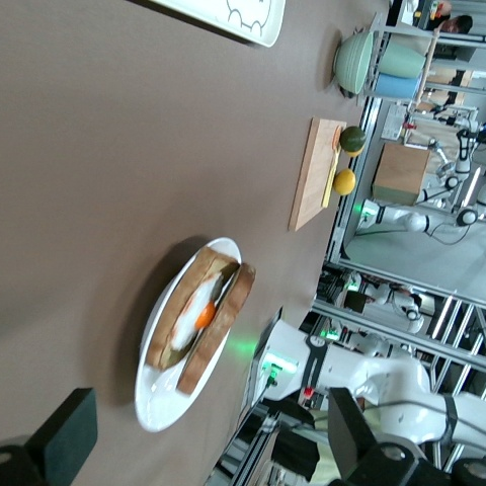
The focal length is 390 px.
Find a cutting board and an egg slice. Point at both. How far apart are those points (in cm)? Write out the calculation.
Cutting board: pixel (319, 151), depth ≈ 85.5 cm
Egg slice: pixel (197, 314), depth ≈ 39.1 cm
Gap across the image ≈ 35.2 cm
Depth gap = 85.5 - 39.1 = 46.4 cm
Straight-line distance = sqrt(gap across the image^2 + depth gap^2) = sqrt(35.2^2 + 46.4^2) = 58.2 cm
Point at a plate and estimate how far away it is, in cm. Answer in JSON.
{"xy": [161, 405], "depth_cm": 42.3}
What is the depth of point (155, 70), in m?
0.295
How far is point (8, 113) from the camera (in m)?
0.199
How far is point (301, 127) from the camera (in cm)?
71.9
